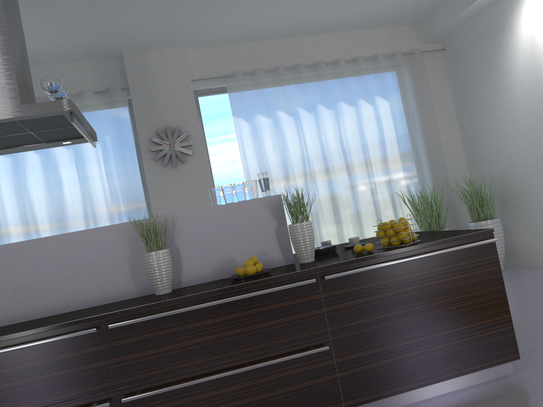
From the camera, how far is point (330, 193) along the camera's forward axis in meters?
6.10

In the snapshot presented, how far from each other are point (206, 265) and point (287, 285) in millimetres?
652

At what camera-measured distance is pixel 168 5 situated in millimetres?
4779

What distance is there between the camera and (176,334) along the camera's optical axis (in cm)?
233

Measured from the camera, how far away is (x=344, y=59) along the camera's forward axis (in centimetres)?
632

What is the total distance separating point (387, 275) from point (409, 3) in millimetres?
4534

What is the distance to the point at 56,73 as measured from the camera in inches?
223

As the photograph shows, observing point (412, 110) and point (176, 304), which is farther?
point (412, 110)

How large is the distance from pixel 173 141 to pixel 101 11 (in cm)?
161

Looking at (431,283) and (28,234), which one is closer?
(431,283)

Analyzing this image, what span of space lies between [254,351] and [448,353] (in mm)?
1091

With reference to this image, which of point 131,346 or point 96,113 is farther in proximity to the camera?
point 96,113

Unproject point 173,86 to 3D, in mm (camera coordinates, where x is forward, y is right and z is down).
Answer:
(5780, -1203, -1444)

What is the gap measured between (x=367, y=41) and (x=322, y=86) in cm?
99

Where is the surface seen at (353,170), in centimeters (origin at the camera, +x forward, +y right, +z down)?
(627, 110, -44)

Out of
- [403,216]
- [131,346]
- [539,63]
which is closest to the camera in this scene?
[131,346]

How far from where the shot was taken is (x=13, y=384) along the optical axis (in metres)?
2.18

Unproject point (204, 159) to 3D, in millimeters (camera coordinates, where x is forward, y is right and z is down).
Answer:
(5784, -819, -545)

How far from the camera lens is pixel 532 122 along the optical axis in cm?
534

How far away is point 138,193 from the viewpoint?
5653 mm

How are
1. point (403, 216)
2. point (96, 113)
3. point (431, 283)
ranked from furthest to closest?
1. point (403, 216)
2. point (96, 113)
3. point (431, 283)

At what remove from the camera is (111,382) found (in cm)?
226

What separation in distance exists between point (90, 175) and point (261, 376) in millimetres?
4023
